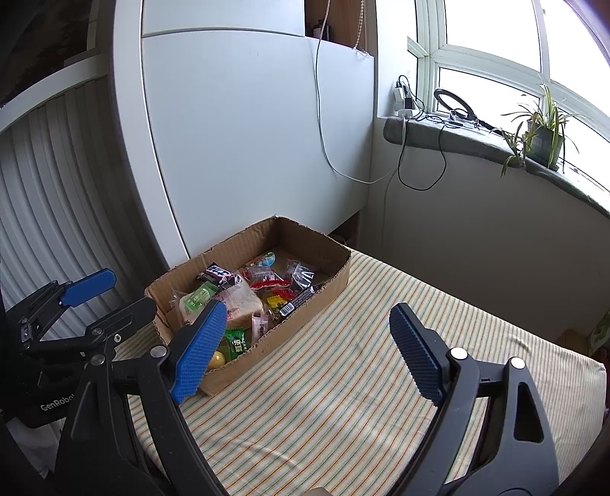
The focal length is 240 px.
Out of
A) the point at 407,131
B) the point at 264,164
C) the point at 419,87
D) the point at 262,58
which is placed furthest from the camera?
the point at 419,87

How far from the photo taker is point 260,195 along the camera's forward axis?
0.432 meters

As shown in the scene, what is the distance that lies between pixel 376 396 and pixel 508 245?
612 mm

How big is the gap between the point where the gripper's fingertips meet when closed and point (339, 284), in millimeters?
195

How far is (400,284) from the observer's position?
346mm

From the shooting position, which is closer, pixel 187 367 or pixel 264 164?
pixel 187 367

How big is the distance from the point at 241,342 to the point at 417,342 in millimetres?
225

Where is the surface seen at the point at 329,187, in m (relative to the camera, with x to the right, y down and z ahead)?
(0.062, -0.141, 0.604)

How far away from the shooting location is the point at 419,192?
64.8 cm

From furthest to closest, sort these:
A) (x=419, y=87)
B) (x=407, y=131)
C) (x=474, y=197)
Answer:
1. (x=419, y=87)
2. (x=407, y=131)
3. (x=474, y=197)

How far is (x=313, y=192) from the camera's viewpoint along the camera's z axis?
0.557m

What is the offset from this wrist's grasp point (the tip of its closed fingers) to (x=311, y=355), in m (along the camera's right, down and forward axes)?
(0.005, 0.102, 0.135)

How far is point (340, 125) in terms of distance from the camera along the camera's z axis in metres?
0.532

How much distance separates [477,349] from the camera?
23.6 cm

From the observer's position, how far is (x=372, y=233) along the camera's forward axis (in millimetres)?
848

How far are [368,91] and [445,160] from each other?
297 mm

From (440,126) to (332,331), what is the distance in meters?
0.621

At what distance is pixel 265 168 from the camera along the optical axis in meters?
0.415

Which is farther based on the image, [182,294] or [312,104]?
[312,104]

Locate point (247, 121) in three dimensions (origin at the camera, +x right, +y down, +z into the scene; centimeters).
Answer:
(-9.6, -19.6, 34.0)

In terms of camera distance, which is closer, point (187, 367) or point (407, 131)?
point (187, 367)

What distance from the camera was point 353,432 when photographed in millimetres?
180

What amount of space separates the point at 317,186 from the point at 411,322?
498 millimetres

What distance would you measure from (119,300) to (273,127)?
1.573 feet

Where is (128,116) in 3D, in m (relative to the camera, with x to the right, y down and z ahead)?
(-0.212, -0.148, 0.191)

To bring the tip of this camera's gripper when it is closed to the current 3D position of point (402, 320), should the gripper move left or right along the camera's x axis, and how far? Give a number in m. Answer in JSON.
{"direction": "right", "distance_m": 0.043}

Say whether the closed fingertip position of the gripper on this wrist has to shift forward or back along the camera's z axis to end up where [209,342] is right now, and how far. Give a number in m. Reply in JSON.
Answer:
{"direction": "back", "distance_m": 0.039}
